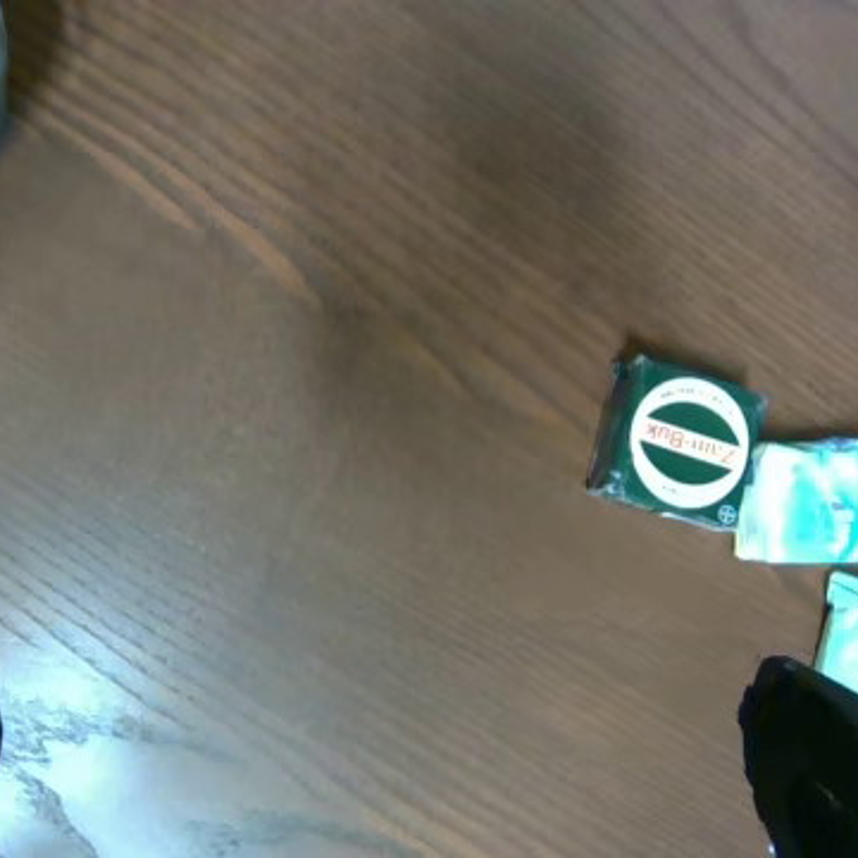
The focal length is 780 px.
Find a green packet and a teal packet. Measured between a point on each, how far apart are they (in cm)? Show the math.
Green packet: pixel (682, 418), depth ≈ 33.1 cm
Teal packet: pixel (825, 511), depth ≈ 33.3 cm
Difference across the image ≈ 7.5 cm
Depth difference = 33.3 - 33.1 = 0.2 cm
Distance = √(difference across the image² + depth difference²) = √(7.5² + 0.2²) = 7.5 cm
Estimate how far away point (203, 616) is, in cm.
32.0
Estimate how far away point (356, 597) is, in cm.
33.1
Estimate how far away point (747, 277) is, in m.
0.371
